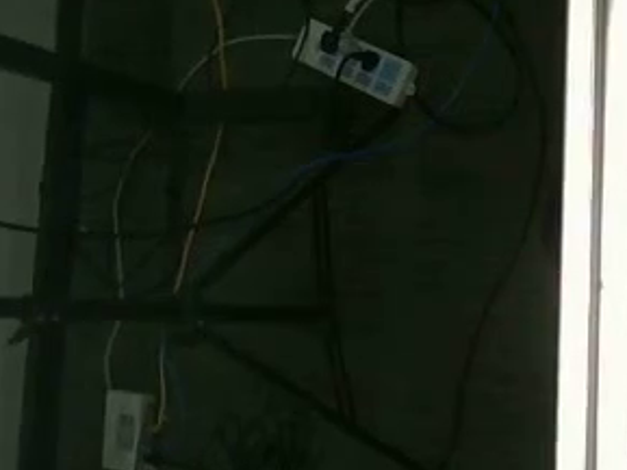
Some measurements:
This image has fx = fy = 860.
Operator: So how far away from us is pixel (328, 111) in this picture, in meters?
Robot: 1.23
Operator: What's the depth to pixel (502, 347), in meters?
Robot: 1.05
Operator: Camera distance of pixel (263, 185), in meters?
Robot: 1.29
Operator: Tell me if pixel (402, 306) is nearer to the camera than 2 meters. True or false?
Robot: True
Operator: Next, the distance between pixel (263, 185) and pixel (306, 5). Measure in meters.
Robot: 0.27
